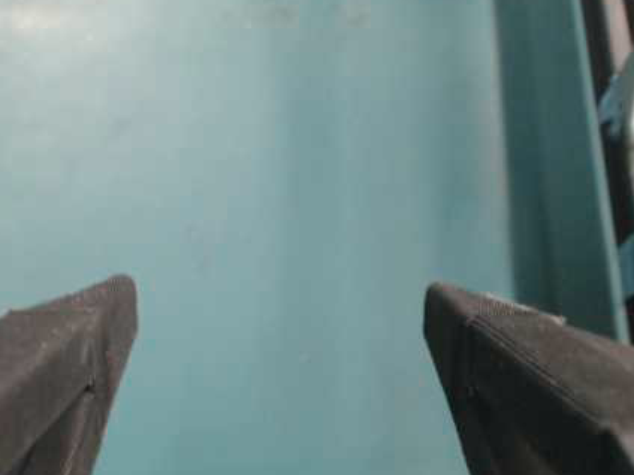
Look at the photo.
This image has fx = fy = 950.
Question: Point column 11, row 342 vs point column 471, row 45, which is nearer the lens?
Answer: point column 11, row 342

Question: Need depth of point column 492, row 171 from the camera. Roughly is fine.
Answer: 334 millimetres

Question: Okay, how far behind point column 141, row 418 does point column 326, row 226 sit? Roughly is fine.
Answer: 43 millimetres

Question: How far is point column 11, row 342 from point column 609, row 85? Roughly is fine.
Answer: 248 millimetres

